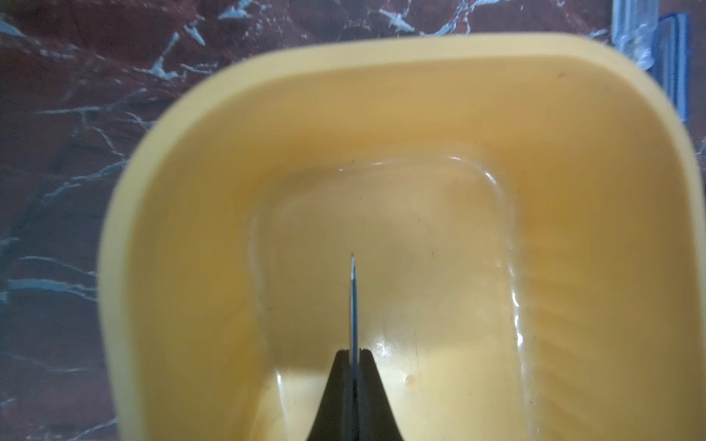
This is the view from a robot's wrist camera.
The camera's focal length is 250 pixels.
The real-world distance between the spot at pixel (x=553, y=23) and the spot at pixel (x=64, y=28) is approximately 24.4 centimetres.
Between the spot at pixel (x=77, y=347) and the spot at pixel (x=479, y=327), the distance is 19.0 centimetres.
The 3D distance between the spot at pixel (x=363, y=189) and the spot at pixel (x=176, y=82) comes to 9.7 centimetres.
Relative to the camera, the spot at pixel (x=77, y=347) sits at a depth of 10.8 centimetres.
The depth of the spot at pixel (x=553, y=23) is 14.3 centimetres.
The distance between the camera and the spot at pixel (x=176, y=82) comes out to 11.3 centimetres.
From the viewpoint of this photo, the spot at pixel (x=130, y=60) is 11.0 centimetres away.
The spot at pixel (x=479, y=327) has a depth from the camera of 13.1 centimetres.
